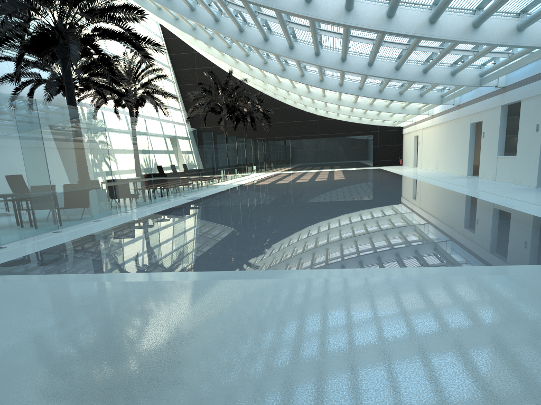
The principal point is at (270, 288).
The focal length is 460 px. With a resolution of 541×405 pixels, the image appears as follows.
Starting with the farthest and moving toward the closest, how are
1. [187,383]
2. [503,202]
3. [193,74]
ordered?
[193,74]
[503,202]
[187,383]

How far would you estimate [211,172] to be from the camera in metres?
22.5

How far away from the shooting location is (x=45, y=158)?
31.4ft

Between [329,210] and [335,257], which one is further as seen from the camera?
[329,210]

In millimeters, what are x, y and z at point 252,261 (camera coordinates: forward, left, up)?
(6098, 234, 355)

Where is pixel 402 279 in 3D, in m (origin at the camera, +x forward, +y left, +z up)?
(4.68, -1.34, 0.08)

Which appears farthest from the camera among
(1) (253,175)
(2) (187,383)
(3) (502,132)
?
(1) (253,175)

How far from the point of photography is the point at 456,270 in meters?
5.06

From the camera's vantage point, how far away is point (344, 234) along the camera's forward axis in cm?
770

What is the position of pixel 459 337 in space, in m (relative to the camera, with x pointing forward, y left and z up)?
(3.17, -1.30, -0.34)

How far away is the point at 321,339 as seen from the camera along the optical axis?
328cm

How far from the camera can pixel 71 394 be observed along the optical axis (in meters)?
2.67

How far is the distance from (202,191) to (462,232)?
14.4 meters

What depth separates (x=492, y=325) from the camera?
3367 millimetres

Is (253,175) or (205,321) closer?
(205,321)

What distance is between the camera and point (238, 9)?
45.0 feet

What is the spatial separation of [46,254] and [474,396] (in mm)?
6863

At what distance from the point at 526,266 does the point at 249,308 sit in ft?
10.5

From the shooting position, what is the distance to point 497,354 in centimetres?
289

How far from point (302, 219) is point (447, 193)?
6.15 metres

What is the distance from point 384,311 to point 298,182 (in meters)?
20.7

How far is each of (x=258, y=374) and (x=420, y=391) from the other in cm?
94

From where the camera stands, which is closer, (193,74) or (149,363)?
(149,363)
